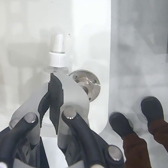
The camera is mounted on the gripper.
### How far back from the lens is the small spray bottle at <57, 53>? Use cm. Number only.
17.2

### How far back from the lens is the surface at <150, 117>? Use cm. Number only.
90.6

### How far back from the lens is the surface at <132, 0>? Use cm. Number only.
72.6

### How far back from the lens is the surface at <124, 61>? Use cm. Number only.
83.7

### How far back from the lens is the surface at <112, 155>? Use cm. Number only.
7.2

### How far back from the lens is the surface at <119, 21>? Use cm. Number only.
76.1

